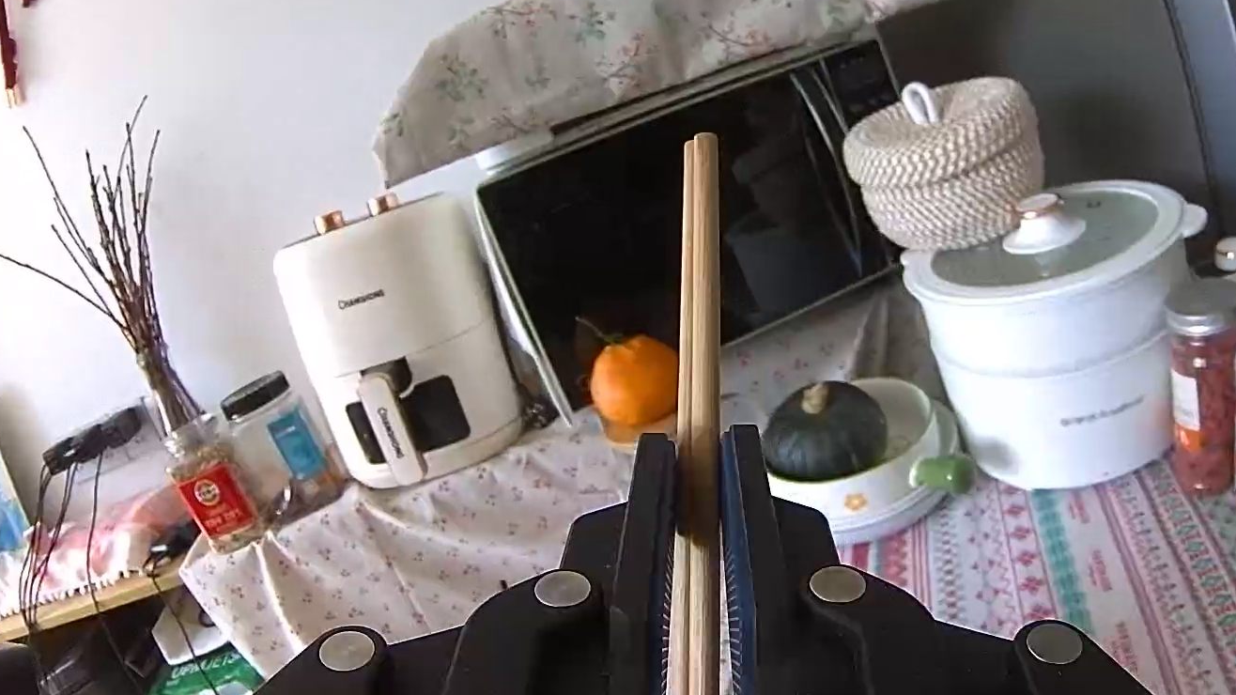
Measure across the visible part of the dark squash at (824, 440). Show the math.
Actual span ≈ 7.6 cm
Edges: (813, 384), (832, 478)
Apparent span = √((832 - 813)² + (478 - 384)²) = 96 px
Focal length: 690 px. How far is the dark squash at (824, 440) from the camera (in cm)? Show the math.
Depth = focal length · actual span / apparent span = 690 · 7.6 / 96 = 54.6 cm
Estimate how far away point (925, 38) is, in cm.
82.6
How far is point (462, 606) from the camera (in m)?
0.69
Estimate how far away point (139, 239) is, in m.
0.75
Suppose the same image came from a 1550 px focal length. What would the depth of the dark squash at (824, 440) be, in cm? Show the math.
Depth = focal length · actual span / apparent span = 1550 · 7.6 / 96 = 122.7 cm
